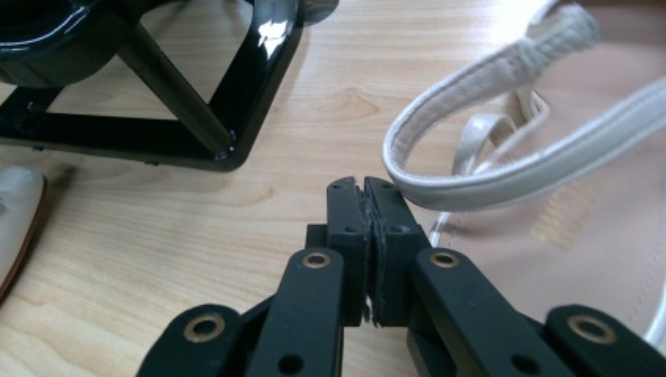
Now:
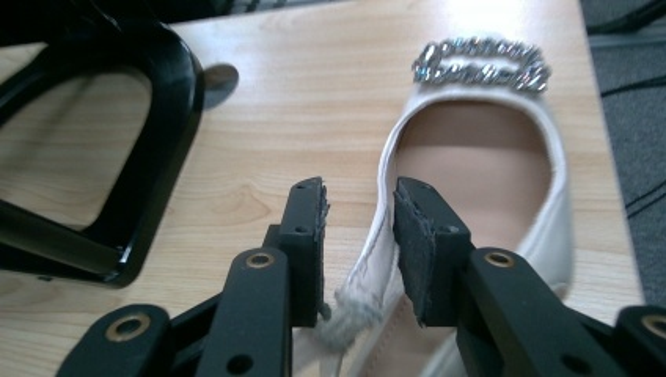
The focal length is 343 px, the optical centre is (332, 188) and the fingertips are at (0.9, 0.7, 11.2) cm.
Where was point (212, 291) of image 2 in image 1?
[322, 175]
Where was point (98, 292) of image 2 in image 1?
[204, 175]
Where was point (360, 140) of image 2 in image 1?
[471, 50]
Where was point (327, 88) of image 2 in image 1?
[434, 7]
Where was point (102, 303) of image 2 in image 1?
[210, 184]
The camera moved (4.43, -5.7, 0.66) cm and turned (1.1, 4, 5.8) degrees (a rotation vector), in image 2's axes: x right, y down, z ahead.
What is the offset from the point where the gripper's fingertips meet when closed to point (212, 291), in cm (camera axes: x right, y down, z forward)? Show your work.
Match in image 1: (322, 175)
Lens distortion: small
Corrected for the turn = (322, 175) rotated by (-1.1, -4, -5.8) degrees = (297, 184)
Parallax in y = 184 - 291 = -107 px
Pixels from centre = 184 - 188 = -4 px
Depth = (focal length * move down - pixels from centre * move ahead) / parallax = (343 * (-5.7) - (-4) * 0.66) / (-107) = (-1955.1 - (-2.64)) / (-107) = -1952.46 / (-107) = 18.2 cm
Right of the camera = (x - centre x) * depth / focal length = (212 - 332) * 18.2 / 343 = -6.4 cm
Down from the camera = (y - centre y) * depth / focal length = (291 - 188) * 18.2 / 343 = 5.5 cm
Offset = (right, down, depth) - fingertips = (-6.4, 5.5, 18.2) - (0.9, 0.7, 11.2) = (-7.3, 4.8, 7.0) cm
Between the fingers? no
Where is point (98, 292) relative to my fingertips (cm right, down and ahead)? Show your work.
Match in image 1: (204, 175)
Lens distortion: small
Corrected for the turn = (204, 175) rotated by (-1.1, -4, -5.8) degrees = (176, 196)
Parallax in y = 196 - 292 = -96 px
Pixels from centre = 196 - 188 = 8 px
Depth = (focal length * move down - pixels from centre * move ahead) / parallax = (343 * (-5.7) - 8 * 0.66) / (-96) = (-1955.1 - 5.28) / (-96) = -1960.38 / (-96) = 20.4 cm
Right of the camera ≈ -14.1 cm
Down from the camera ≈ 6.3 cm
Offset = (right, down, depth) - fingertips = (-14.1, 6.3, 20.4) - (0.9, 0.7, 11.2) = (-15.0, 5.6, 9.2) cm
Between the fingers? no
